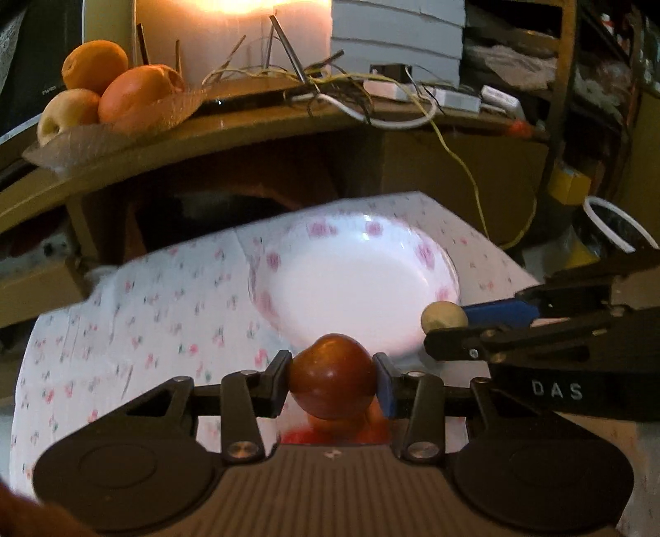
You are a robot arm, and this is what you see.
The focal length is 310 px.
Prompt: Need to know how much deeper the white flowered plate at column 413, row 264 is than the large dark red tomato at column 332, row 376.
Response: 176 millimetres

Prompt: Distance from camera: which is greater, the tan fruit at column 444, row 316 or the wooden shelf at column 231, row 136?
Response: the wooden shelf

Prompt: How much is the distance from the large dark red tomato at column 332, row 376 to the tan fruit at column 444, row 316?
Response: 81 millimetres

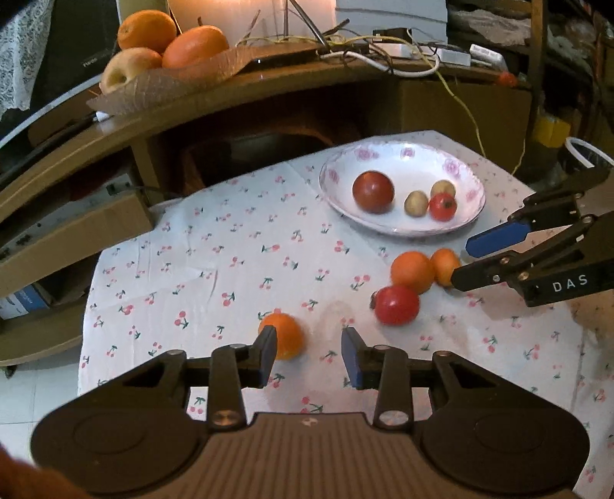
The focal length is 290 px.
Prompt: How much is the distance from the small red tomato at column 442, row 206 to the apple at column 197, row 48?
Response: 314 millimetres

